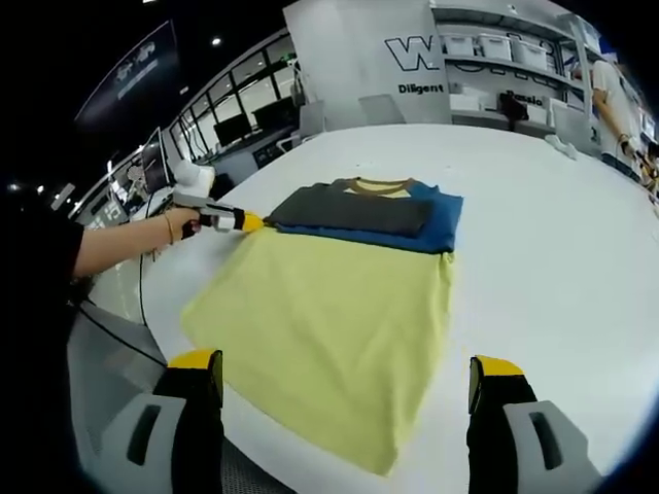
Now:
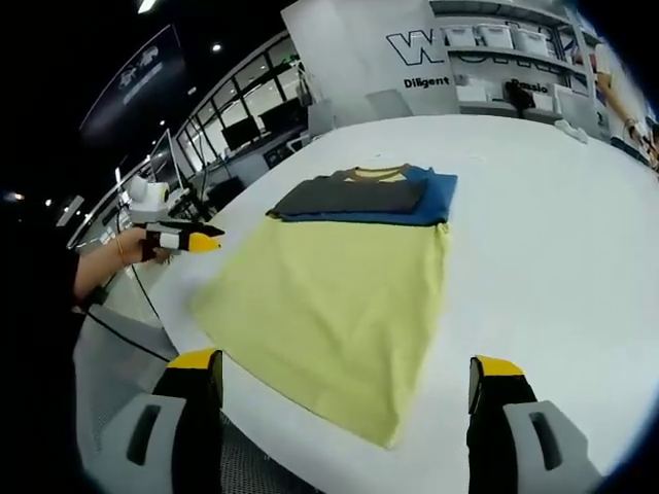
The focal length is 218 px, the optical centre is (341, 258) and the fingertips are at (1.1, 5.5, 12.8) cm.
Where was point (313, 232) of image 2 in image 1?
[310, 247]
